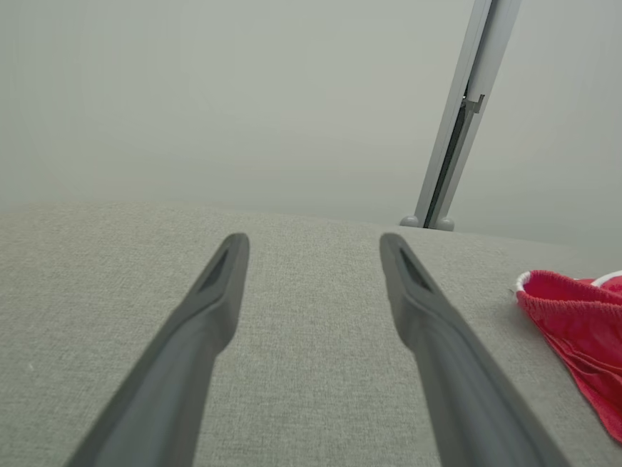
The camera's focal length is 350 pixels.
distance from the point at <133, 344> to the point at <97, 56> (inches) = 23.4
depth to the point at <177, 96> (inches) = 25.0
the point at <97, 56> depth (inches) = 23.7
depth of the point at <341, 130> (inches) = 26.1
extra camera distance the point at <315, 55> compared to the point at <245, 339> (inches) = 13.9
